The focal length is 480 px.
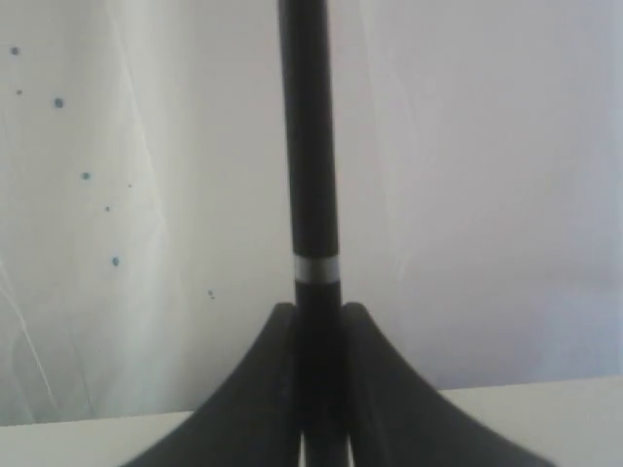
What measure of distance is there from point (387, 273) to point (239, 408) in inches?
19.19

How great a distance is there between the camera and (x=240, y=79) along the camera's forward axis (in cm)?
49.0

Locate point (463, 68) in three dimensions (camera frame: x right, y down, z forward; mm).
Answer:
(152, -144, 479)

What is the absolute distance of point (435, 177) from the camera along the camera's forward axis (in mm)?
512

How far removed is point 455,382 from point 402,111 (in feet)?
1.099

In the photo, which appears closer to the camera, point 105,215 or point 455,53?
point 455,53

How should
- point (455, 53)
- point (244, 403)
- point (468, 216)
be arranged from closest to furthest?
1. point (244, 403)
2. point (455, 53)
3. point (468, 216)

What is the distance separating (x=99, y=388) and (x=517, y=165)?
58.0 cm

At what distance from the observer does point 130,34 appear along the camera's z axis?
1.609 ft

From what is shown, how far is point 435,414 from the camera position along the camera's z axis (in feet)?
0.232

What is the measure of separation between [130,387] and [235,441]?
24.73 inches

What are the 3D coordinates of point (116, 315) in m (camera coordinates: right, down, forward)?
(-0.239, 0.126, 0.593)

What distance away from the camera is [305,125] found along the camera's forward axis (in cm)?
9.0

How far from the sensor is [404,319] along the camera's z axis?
566 millimetres

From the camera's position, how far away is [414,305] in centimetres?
56.0

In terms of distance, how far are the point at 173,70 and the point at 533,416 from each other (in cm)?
48.4

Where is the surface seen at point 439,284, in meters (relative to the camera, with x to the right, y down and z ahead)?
(0.147, 0.081, 0.550)

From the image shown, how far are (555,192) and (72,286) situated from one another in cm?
56.7

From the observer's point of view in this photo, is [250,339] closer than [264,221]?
No

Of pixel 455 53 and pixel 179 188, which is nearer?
pixel 455 53

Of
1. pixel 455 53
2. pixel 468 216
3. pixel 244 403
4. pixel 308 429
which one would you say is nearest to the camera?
pixel 244 403

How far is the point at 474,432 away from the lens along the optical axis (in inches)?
2.61

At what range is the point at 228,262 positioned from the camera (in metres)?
0.551
